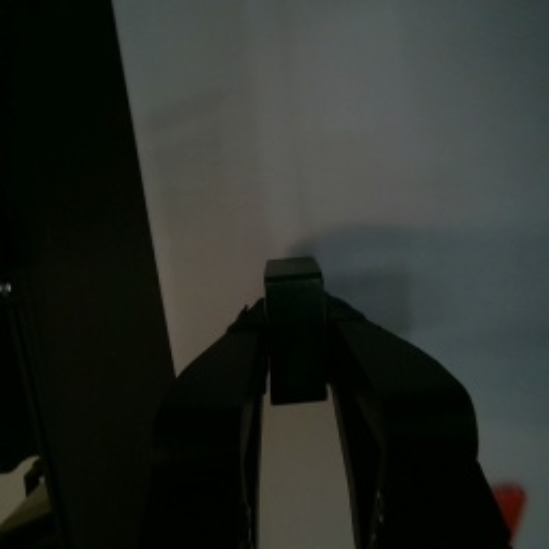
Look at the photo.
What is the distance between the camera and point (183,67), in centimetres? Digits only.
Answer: 15.0
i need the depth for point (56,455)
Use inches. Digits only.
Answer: 7.9
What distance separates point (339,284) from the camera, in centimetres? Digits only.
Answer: 15.3
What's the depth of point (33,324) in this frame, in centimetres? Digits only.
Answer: 18.9
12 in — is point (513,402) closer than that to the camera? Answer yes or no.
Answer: yes
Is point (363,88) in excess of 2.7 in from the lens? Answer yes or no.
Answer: yes
